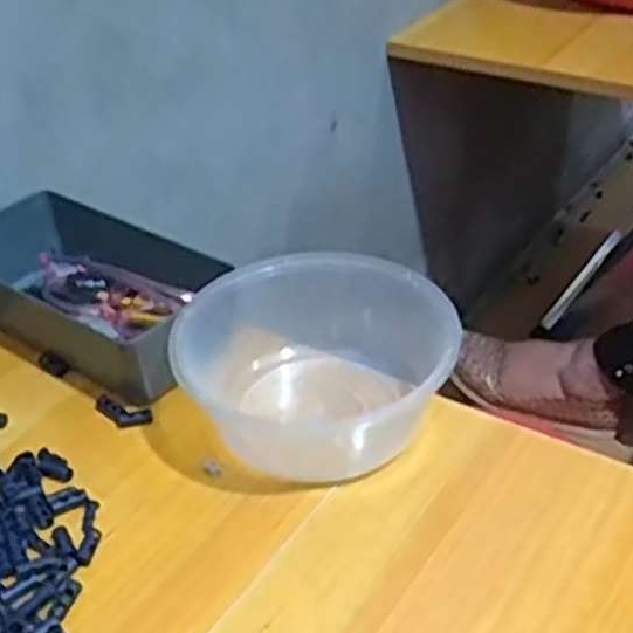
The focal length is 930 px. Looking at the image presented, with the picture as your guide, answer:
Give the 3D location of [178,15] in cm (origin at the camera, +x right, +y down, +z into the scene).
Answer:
(-10.2, -22.1, 69.8)

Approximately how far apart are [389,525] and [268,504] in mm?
62

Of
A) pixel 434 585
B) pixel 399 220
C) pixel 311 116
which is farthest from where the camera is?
pixel 399 220

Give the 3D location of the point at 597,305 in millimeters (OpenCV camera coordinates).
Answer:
(387, -14, 1284)

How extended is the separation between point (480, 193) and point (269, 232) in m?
0.680

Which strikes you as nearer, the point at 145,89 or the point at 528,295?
the point at 145,89

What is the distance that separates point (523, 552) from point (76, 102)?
42.8cm

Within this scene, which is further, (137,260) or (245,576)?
(137,260)

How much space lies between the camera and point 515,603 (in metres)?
0.404

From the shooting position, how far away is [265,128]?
32.62 inches

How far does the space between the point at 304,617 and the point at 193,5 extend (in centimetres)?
48.0

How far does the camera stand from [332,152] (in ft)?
3.045

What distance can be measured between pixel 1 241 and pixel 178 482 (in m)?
0.227

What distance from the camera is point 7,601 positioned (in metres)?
0.411

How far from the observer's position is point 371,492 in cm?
45.8

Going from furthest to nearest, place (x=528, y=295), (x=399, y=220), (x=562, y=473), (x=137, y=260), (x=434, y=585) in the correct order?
1. (x=528, y=295)
2. (x=399, y=220)
3. (x=137, y=260)
4. (x=562, y=473)
5. (x=434, y=585)

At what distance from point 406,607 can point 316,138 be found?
1.892ft

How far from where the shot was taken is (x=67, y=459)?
1.601 feet

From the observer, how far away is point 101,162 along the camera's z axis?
687 millimetres

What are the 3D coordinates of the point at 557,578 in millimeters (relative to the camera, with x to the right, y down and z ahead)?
(108, 118, 413)

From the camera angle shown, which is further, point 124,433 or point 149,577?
point 124,433

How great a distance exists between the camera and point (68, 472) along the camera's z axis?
1.571 feet

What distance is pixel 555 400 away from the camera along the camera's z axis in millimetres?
1162
